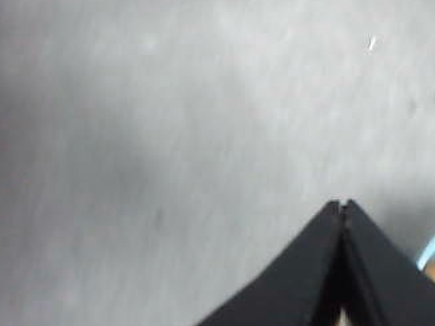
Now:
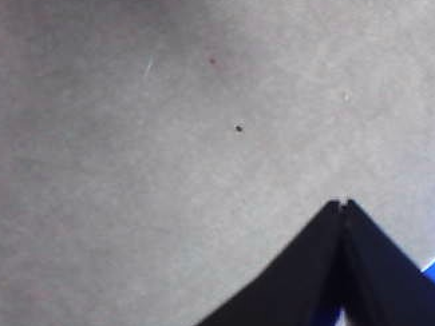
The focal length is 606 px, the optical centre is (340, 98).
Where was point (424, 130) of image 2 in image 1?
out of view
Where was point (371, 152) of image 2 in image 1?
out of view
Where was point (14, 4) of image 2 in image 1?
out of view
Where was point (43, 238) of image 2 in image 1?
out of view
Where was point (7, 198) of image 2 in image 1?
out of view
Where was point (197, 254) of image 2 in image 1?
out of view
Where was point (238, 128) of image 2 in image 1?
out of view
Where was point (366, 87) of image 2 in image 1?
out of view
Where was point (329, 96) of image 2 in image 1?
out of view
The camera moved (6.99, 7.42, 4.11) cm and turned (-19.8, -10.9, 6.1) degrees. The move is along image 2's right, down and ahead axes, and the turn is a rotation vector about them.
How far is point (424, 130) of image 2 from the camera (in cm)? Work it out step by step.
Same point in image 1: out of view, so can't triangulate
Depth ~ 32.3 cm
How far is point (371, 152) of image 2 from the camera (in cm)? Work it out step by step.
Same point in image 1: out of view, so can't triangulate
Depth ~ 31.6 cm
